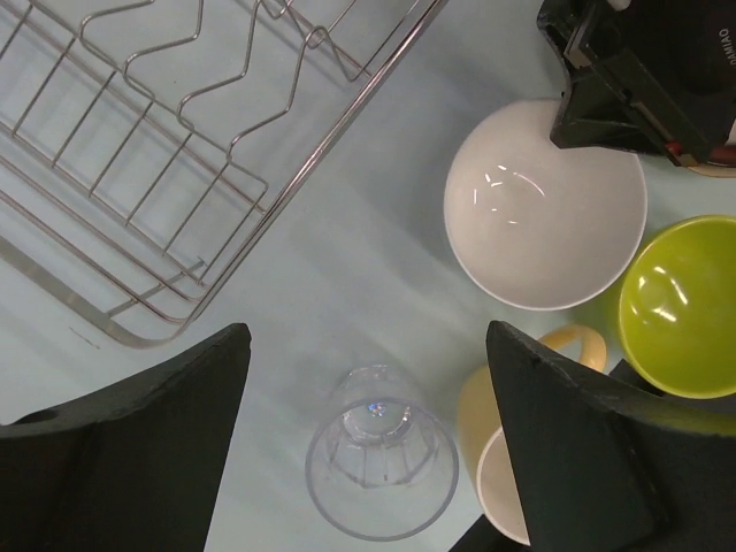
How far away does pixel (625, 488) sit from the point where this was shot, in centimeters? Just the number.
6.8
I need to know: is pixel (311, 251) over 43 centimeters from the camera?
nope
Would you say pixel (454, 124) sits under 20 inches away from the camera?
yep
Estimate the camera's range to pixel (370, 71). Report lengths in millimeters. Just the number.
302
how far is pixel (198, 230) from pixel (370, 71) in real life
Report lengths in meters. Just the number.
0.160
